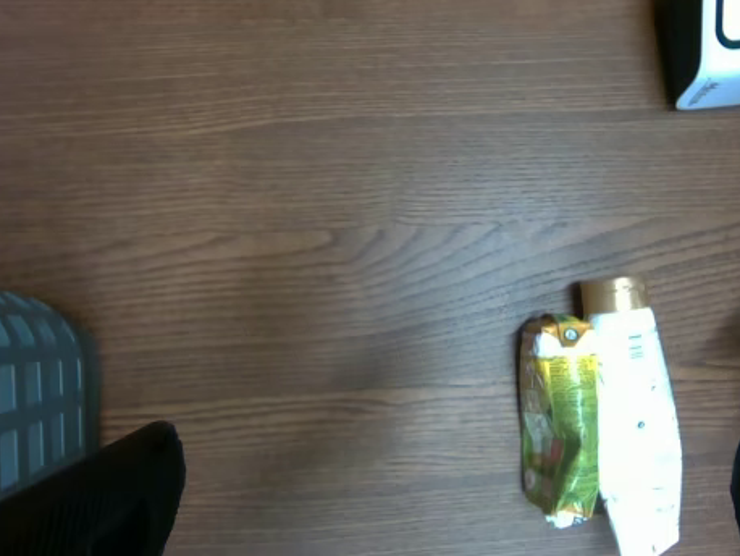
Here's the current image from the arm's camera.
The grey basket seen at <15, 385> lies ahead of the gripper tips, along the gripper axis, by 152 millimeters.
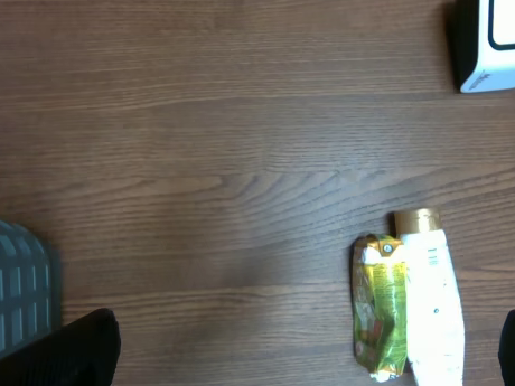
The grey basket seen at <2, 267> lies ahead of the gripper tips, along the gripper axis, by 159 millimeters.
